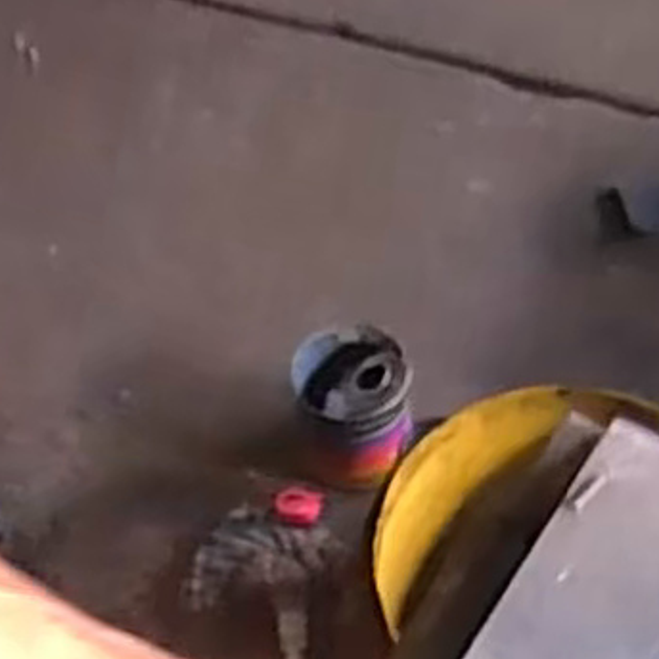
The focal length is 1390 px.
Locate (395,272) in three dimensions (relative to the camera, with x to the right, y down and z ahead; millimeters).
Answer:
(68, -57, 1425)

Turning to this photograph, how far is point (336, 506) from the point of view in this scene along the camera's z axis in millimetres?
1237

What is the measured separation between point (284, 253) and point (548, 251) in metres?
0.275

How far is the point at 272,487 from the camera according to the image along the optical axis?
4.111ft

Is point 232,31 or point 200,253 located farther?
point 232,31

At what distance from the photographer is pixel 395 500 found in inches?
38.92

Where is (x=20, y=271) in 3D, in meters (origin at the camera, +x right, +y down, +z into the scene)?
(-0.310, -0.057, 1.440)

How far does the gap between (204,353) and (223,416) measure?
0.097 metres

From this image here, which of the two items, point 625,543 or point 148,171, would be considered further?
point 148,171

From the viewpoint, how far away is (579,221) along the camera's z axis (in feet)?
4.609

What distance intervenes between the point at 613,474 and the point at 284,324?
88.2cm

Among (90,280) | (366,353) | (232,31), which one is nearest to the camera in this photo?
(366,353)

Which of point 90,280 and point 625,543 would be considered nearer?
point 625,543

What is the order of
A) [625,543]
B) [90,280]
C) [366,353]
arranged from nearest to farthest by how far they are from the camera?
[625,543]
[366,353]
[90,280]

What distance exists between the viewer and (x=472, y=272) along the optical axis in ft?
4.578

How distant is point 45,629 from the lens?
32.4cm

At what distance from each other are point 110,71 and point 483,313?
1.827 feet

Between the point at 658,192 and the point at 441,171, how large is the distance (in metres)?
0.233

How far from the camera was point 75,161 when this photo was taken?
1.581 meters

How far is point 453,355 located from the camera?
1.383m

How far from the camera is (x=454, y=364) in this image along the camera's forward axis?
1.383 metres

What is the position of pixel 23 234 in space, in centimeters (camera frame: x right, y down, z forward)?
(-31.6, -9.7, 149.0)

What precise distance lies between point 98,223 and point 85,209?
0.136ft
